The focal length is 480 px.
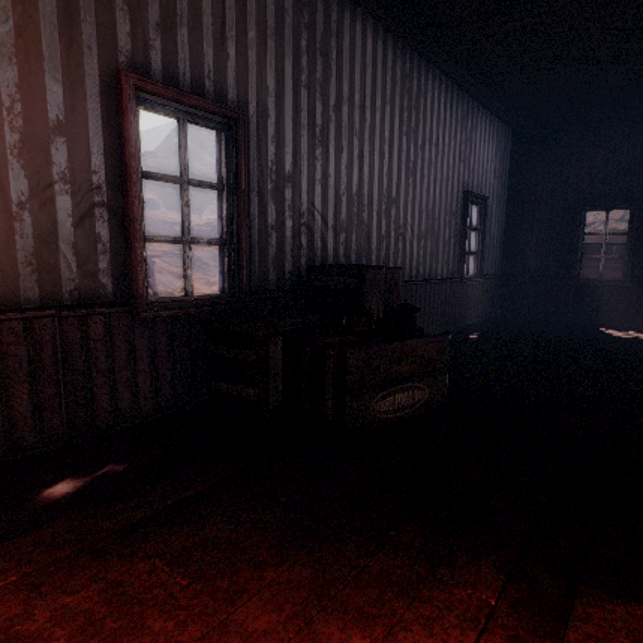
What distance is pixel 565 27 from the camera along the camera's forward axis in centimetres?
567

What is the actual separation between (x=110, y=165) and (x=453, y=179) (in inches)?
222

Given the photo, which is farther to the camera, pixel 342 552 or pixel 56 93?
pixel 56 93

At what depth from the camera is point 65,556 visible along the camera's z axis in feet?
6.46

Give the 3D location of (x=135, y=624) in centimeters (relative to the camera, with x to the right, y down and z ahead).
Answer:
(-60, 100, 160)

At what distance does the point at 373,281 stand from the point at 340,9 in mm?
2843

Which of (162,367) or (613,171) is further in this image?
(613,171)

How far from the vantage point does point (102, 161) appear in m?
3.16

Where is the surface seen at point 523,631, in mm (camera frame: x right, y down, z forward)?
(675, 1029, 1499)

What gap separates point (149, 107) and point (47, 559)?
2777 millimetres

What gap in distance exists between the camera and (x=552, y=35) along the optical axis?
5.89 meters

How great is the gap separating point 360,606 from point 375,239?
15.3ft

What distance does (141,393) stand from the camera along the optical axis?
137 inches

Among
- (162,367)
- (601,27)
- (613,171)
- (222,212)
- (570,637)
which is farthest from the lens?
(613,171)

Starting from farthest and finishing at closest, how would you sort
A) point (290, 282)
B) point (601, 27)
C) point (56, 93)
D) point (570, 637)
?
point (601, 27) > point (290, 282) > point (56, 93) > point (570, 637)

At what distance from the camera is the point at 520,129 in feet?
31.1

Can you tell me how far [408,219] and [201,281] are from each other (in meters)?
55.6

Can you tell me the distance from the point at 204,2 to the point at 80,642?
155 inches

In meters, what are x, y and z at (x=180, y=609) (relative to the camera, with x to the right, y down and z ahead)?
(-0.48, 0.99, 1.66)

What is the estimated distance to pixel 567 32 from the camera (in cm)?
578

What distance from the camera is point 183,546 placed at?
2.02 metres

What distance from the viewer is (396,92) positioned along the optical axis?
19.3 ft

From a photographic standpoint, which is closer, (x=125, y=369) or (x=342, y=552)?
(x=342, y=552)
